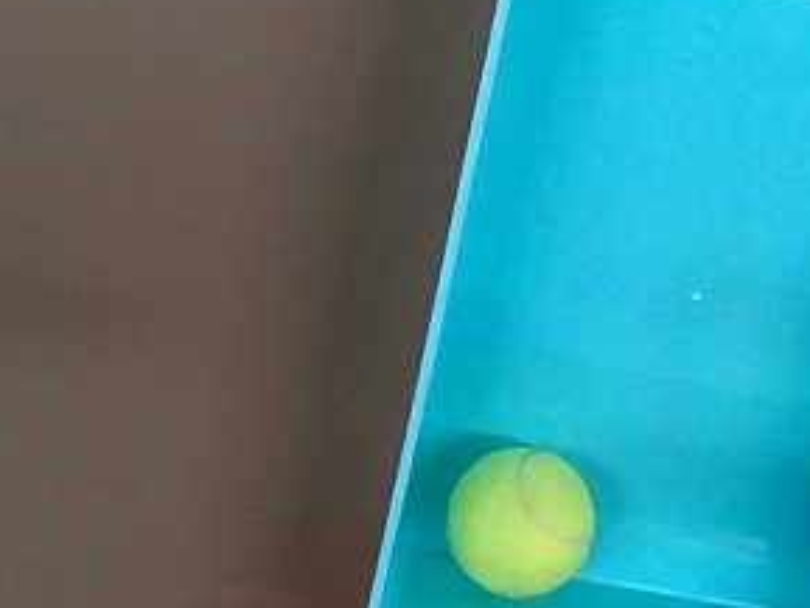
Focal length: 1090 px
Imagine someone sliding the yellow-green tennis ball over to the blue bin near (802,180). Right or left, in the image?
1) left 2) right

2

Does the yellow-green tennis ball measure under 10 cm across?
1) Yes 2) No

1

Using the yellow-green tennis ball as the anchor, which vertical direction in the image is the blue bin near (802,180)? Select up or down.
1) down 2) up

2

